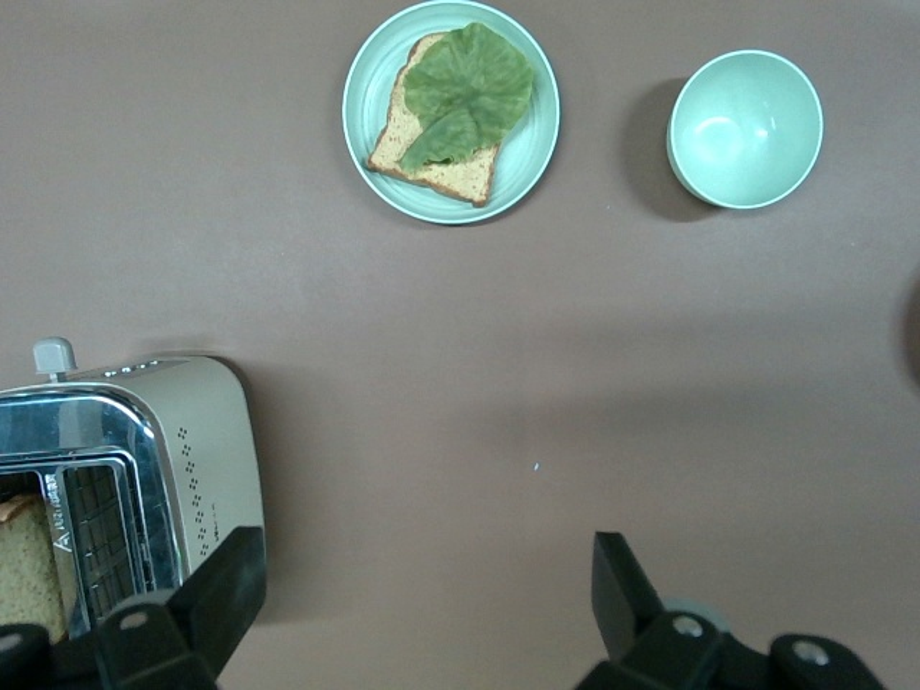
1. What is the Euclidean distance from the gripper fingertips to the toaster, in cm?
Approx. 31.3cm
